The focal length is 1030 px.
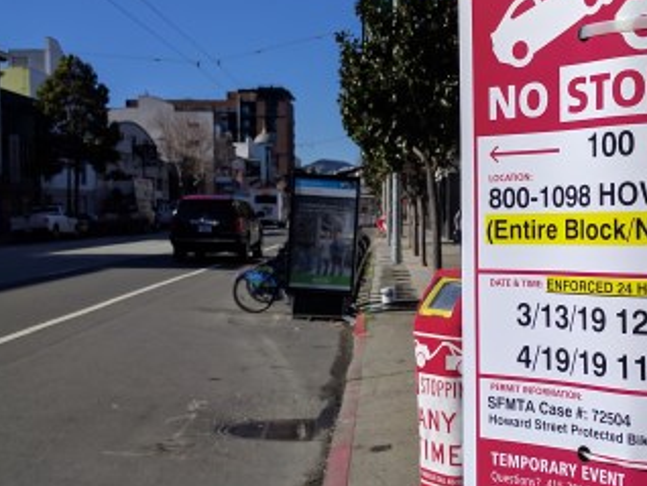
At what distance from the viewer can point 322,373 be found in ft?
38.5

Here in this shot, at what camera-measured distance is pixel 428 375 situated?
2483mm

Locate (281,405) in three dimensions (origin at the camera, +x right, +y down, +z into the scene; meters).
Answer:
(-0.38, 1.54, 9.91)

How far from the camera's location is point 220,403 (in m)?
9.91

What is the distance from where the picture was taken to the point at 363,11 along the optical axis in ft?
49.3

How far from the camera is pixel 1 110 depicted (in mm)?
60656

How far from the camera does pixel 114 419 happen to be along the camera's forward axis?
9.10 m

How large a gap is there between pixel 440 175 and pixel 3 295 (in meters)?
12.2

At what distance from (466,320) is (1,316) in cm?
1456

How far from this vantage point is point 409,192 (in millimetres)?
29509

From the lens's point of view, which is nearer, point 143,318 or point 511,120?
point 511,120

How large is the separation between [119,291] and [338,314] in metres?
5.53

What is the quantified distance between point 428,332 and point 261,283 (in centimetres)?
1506

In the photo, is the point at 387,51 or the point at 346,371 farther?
the point at 387,51

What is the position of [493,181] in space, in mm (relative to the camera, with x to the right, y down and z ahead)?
(349, -126, 2098)

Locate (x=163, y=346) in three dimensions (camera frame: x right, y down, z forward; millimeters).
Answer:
(-1970, 1302, 13296)

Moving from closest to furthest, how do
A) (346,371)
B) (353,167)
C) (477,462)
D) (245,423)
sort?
(477,462), (245,423), (346,371), (353,167)

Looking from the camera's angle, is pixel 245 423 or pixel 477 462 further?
pixel 245 423

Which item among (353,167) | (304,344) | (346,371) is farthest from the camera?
(353,167)

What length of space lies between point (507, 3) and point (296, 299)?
48.9ft

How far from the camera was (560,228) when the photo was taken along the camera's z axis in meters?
1.97

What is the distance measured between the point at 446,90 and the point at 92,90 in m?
55.6

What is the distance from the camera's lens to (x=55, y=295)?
753 inches
